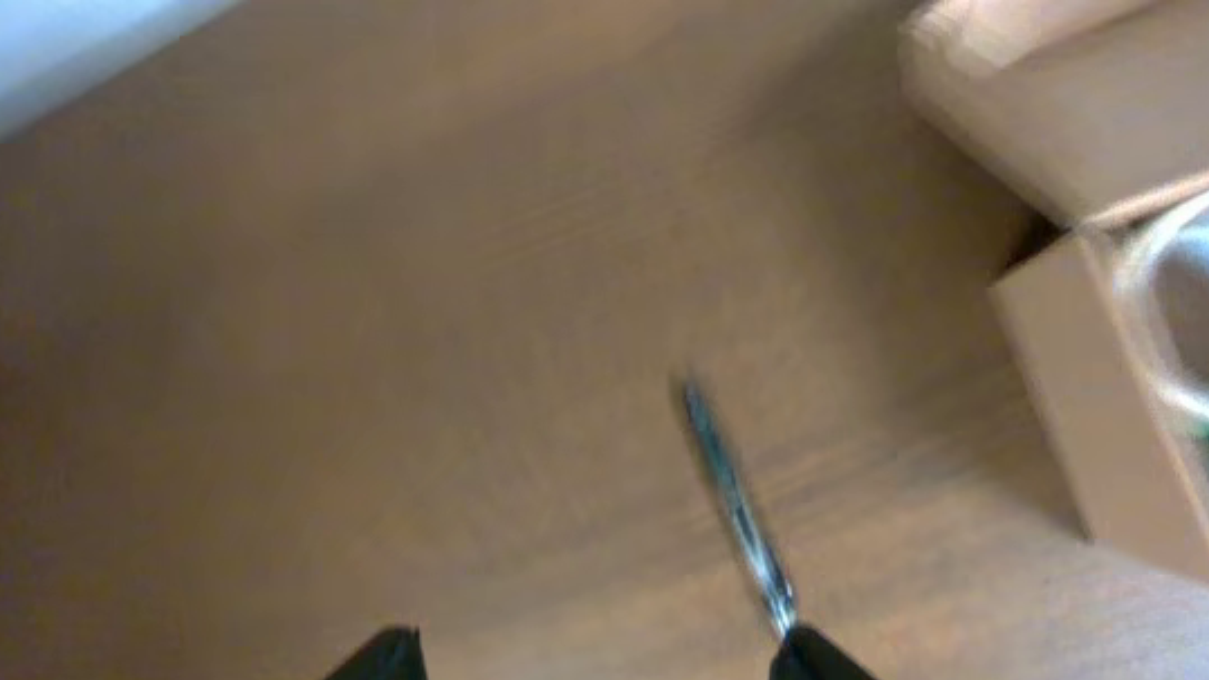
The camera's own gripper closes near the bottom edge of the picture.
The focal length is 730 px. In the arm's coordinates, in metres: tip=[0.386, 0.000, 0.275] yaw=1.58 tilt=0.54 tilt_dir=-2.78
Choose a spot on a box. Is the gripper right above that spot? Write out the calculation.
Box: pixel (1165, 104)
Spot straight below the gripper: (724, 500)
Error right in the picture ~ 0.171 m
Error up in the picture ~ 0.159 m
Picture right, in the arm's axes = (cos(yaw), sin(yaw)) = (cos(1.58), sin(1.58)) = (-0.009, 1.000)
Picture up, in the arm's axes = (-sin(yaw), cos(yaw)) = (-1.000, -0.009)
Move = error right * picture right + error up * picture up = 0.171 * (-0.009, 1.000) + 0.159 * (-1.000, -0.009) = (-0.161, 0.170) m
New position = tip + move = (0.386, 0.000) + (-0.161, 0.170) = (0.225, 0.170) m
Length of the move = sqrt((-0.161)**2 + 0.170**2) = 0.234 m
Lined up (within 0.02 m)? 0.234 >= 0.02, so no
